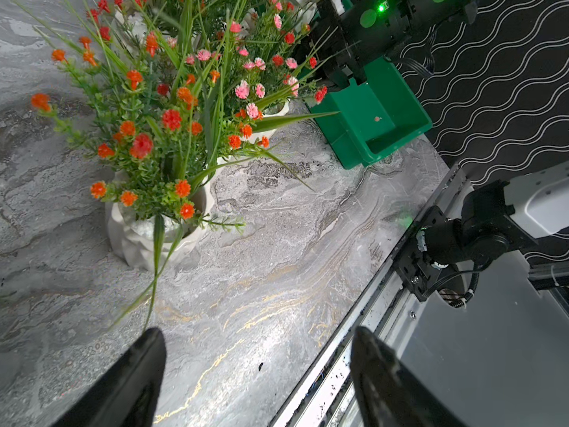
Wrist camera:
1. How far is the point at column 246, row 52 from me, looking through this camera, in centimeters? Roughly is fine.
about 20 cm
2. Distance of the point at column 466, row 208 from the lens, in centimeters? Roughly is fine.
about 42 cm
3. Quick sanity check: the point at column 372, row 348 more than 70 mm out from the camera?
yep
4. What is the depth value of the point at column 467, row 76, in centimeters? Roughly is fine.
about 61 cm
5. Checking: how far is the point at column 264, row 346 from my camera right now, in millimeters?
about 296 mm
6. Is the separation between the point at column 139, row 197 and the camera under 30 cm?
yep
